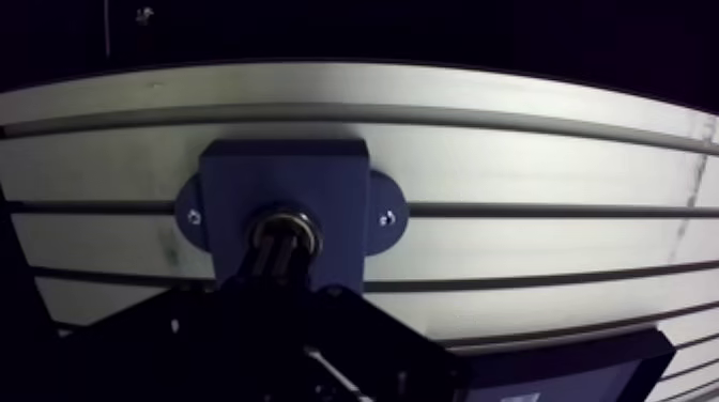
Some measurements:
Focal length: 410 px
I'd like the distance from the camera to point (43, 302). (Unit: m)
About 0.233 m.
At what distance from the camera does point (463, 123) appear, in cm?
About 19.9 cm.
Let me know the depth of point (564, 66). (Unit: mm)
About 185 mm.
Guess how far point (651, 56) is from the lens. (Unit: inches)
About 7.1 in.
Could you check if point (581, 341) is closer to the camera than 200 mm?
No.
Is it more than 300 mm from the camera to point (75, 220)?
No.
